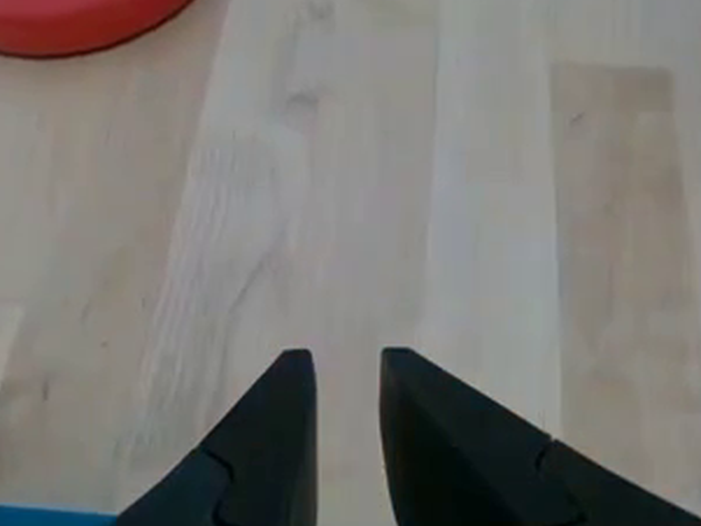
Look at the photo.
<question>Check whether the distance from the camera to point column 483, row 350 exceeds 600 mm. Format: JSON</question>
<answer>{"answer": false}</answer>
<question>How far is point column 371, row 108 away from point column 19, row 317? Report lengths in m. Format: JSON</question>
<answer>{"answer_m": 0.158}</answer>
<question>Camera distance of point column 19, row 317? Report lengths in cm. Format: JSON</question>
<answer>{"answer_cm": 25.8}</answer>
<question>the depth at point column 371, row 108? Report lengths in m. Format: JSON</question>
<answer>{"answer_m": 0.306}</answer>
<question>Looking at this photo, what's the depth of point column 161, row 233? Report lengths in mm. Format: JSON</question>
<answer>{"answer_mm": 276}</answer>
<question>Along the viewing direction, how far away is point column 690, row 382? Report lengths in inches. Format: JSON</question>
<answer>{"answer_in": 10.3}</answer>
